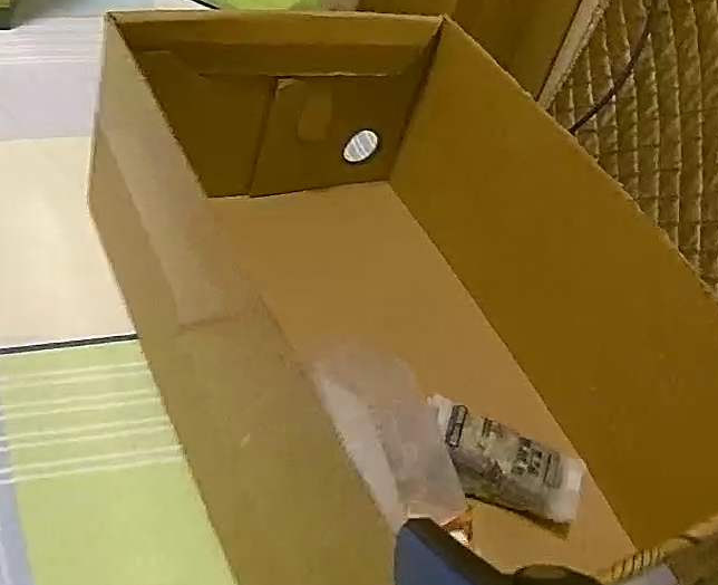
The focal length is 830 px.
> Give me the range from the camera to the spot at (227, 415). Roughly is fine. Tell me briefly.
The spot at (227, 415) has a depth from the camera of 31 cm.
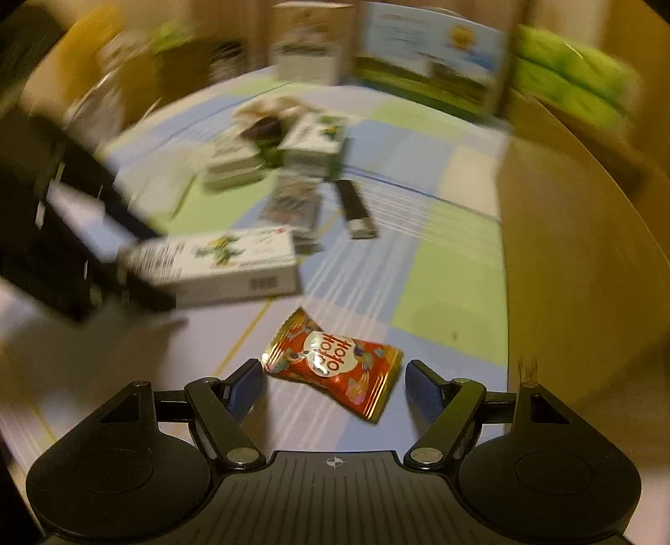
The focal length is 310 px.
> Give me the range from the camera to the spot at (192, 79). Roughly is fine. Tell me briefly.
The spot at (192, 79) has a depth from the camera of 102 cm.
